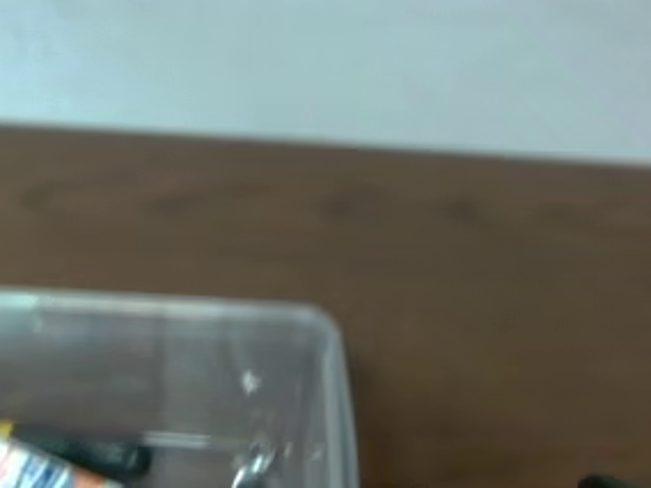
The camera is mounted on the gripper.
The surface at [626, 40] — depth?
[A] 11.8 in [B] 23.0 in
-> B
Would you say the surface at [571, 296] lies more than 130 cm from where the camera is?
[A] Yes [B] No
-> B
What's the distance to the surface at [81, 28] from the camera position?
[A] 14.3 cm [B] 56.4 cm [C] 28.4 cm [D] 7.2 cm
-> B
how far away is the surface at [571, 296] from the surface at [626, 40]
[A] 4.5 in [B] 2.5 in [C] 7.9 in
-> C
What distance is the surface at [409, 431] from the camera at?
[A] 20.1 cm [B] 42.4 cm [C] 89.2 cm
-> B
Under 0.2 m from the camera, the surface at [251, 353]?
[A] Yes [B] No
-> B
